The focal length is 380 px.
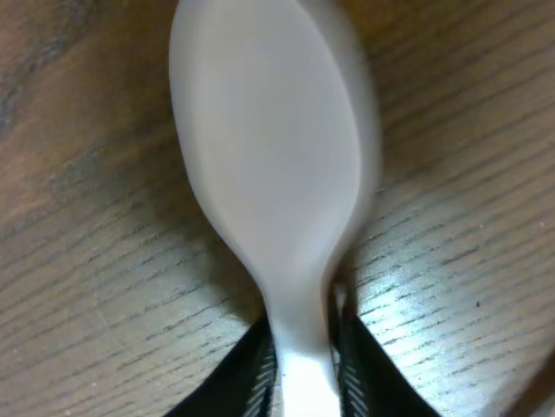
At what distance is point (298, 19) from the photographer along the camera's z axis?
66mm

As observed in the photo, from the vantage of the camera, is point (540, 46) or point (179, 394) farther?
point (179, 394)

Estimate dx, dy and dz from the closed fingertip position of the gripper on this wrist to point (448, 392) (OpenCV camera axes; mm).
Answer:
(40, 17, 6)

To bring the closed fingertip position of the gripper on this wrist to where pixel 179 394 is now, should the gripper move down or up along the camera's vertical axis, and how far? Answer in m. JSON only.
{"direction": "down", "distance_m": 0.018}

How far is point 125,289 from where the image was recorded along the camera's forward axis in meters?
0.094

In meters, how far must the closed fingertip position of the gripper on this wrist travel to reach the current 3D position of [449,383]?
0.043

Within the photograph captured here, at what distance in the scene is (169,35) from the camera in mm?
69

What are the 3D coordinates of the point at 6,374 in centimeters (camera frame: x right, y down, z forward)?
(-7.5, 4.6, 10.9)

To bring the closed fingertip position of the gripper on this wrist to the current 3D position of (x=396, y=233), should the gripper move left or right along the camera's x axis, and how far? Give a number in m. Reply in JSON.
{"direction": "right", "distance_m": 0.019}

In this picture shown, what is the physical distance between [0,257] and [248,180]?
0.206ft

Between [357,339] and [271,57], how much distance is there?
0.190 feet

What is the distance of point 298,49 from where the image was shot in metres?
0.068

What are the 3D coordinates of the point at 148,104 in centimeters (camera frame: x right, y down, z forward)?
(-2.5, -2.0, 7.5)

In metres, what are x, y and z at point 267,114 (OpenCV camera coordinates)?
(-0.002, -0.018, 0.073)

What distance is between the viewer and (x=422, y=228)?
0.081 m

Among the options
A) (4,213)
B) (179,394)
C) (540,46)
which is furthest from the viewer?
(179,394)

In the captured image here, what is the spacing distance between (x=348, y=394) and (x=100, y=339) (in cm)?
6.5

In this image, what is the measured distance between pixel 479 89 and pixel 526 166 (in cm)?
2.0

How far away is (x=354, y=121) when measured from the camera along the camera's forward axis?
72 millimetres

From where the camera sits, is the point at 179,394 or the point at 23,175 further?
the point at 179,394

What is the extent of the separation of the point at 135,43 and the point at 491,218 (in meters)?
0.080

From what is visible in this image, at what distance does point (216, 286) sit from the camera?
92 millimetres

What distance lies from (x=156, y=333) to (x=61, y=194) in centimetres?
4.1

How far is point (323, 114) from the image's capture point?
72 millimetres

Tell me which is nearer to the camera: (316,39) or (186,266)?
(316,39)

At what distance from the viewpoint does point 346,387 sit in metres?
0.083

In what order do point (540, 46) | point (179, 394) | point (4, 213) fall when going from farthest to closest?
point (179, 394), point (4, 213), point (540, 46)
